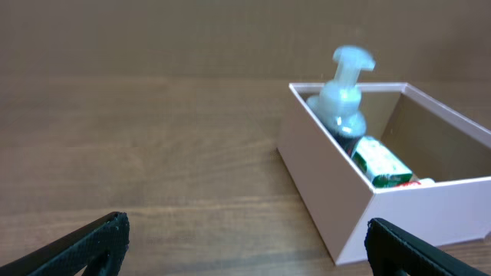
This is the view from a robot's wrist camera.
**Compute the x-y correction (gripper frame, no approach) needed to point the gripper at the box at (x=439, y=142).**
24.8 centimeters right / 7.1 centimeters down

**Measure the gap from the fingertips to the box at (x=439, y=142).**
33.4 centimeters

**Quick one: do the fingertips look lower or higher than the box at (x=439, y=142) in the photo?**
lower

